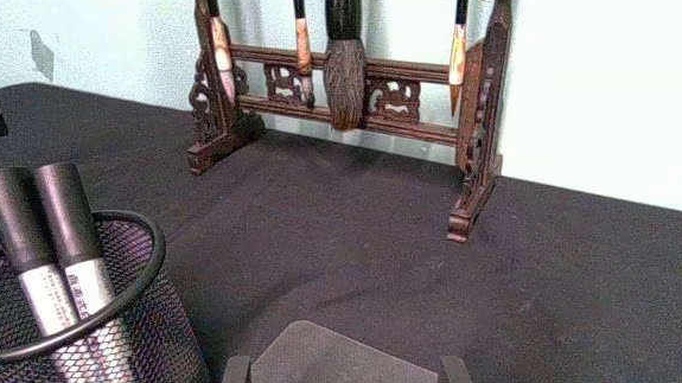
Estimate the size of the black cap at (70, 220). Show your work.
True size ~ 4.4 cm
Endpoints: (54, 164), (82, 261)
Size in the image = sqrt((82 - 54)**2 + (261 - 164)**2) = 101 px
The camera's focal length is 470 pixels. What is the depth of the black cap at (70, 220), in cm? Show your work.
Distance from the camera = focal length * true size / size in the image = 470 * 4.4 / 101 = 20.5 cm
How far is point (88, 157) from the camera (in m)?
0.500
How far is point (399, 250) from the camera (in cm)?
32.5
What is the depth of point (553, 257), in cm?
30.5
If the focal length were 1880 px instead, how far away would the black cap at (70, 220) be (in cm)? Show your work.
Distance from the camera = focal length * true size / size in the image = 1880 * 4.4 / 101 = 81.9 cm
